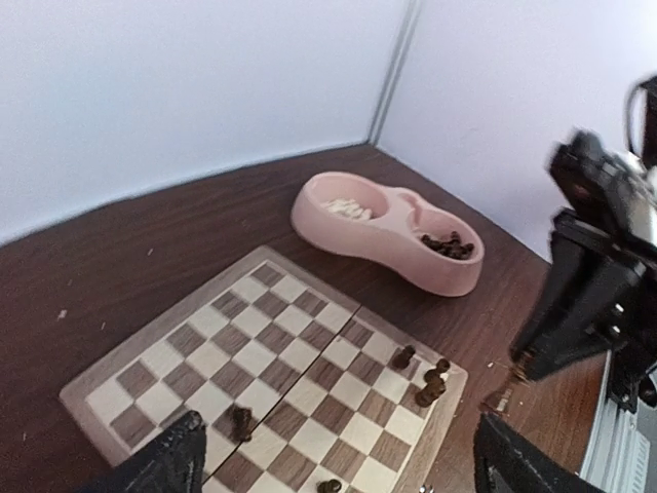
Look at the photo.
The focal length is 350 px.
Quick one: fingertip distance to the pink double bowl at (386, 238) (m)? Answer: 0.393 m
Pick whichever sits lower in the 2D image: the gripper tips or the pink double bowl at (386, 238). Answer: the gripper tips
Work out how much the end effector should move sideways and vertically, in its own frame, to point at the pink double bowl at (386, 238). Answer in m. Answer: right by 0.061 m / down by 0.085 m
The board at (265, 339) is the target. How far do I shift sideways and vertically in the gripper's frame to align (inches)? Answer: left by 2.9 in / down by 4.6 in
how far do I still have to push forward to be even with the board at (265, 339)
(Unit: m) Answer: 0.196 m
